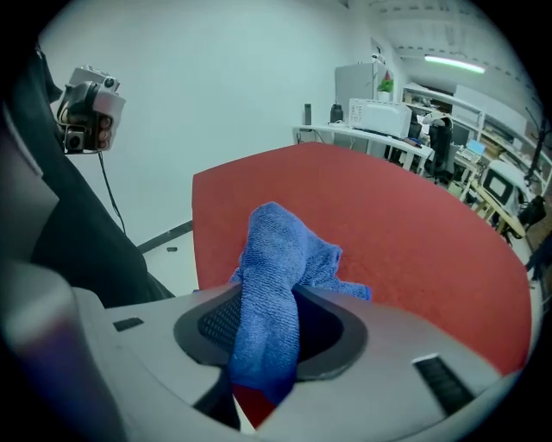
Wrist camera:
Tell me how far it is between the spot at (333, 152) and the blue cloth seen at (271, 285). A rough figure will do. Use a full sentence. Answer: Taking depth into account, the spot at (333, 152) and the blue cloth seen at (271, 285) are 55 centimetres apart.
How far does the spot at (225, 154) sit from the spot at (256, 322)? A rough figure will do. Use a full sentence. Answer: The direct distance between the spot at (256, 322) and the spot at (225, 154) works out to 128 centimetres.
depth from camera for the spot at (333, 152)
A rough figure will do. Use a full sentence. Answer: The spot at (333, 152) lies at roughly 46 centimetres from the camera.
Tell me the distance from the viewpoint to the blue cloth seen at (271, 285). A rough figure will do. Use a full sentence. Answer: The depth at the blue cloth seen at (271, 285) is 9 centimetres.
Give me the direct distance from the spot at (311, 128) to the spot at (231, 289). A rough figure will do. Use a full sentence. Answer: The spot at (311, 128) and the spot at (231, 289) are 133 centimetres apart.
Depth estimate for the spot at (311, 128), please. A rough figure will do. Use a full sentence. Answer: The distance from the camera to the spot at (311, 128) is 101 centimetres.
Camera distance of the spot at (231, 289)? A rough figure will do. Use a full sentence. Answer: The camera sees the spot at (231, 289) at a depth of 9 centimetres.
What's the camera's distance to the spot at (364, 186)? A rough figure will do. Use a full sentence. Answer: Along the camera's viewing axis, the spot at (364, 186) is 28 centimetres out.
